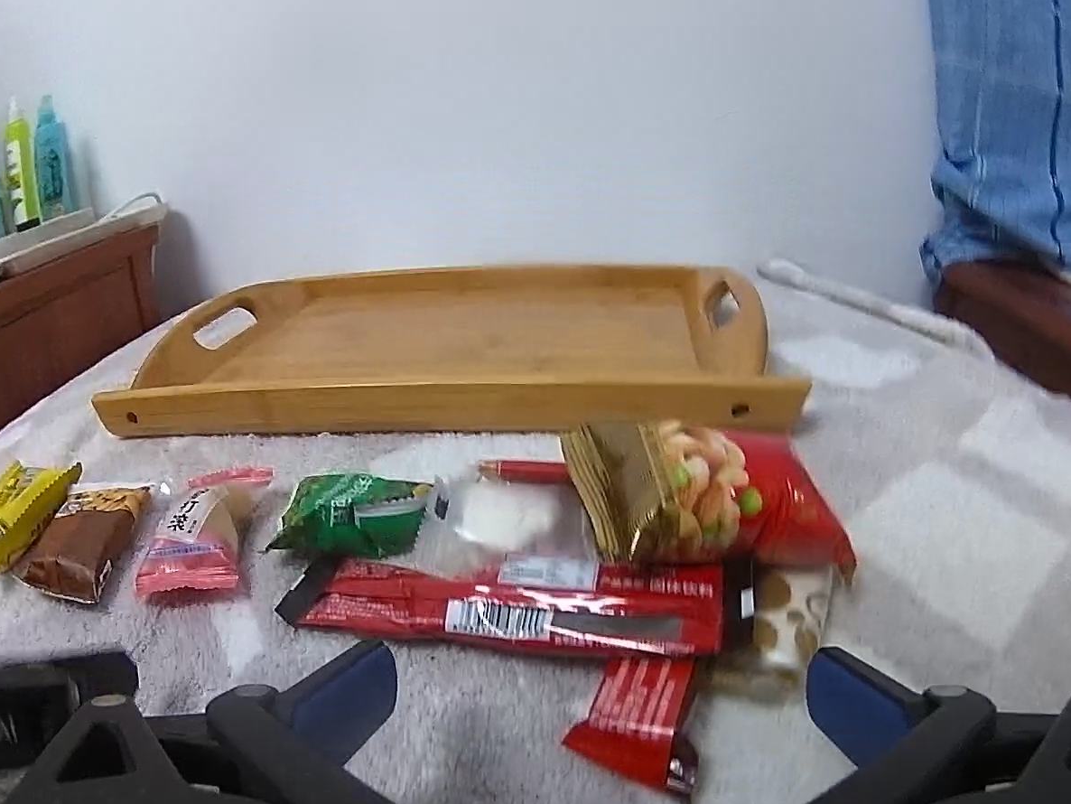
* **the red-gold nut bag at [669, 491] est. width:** 4.0 cm
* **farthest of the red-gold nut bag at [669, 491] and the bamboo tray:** the bamboo tray
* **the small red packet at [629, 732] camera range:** 16.5 cm
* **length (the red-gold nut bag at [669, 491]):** 7.8 cm
